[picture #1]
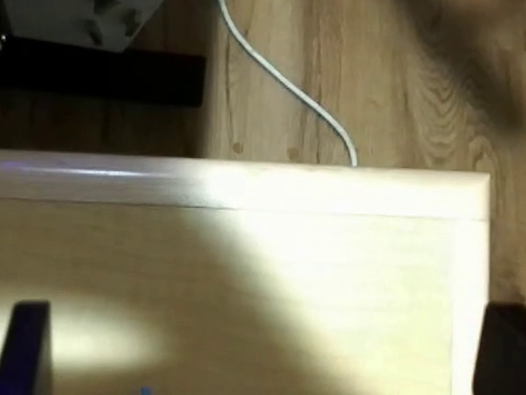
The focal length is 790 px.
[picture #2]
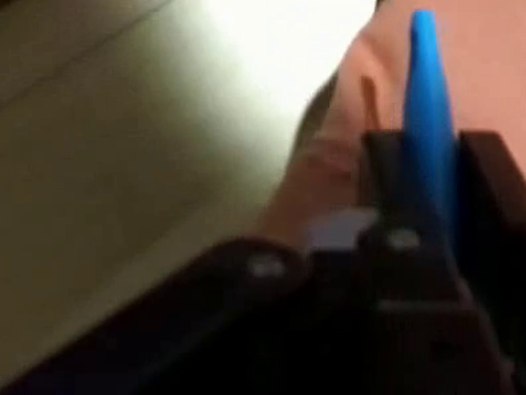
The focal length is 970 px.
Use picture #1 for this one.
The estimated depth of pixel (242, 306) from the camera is thirty-nine centimetres.
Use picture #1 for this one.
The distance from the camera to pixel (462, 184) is forty-two centimetres.
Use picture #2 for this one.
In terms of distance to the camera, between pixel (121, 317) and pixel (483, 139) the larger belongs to pixel (483, 139).
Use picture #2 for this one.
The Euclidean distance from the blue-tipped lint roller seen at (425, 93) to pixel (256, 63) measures eleven centimetres.
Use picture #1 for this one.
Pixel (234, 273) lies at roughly thirty-nine centimetres from the camera.
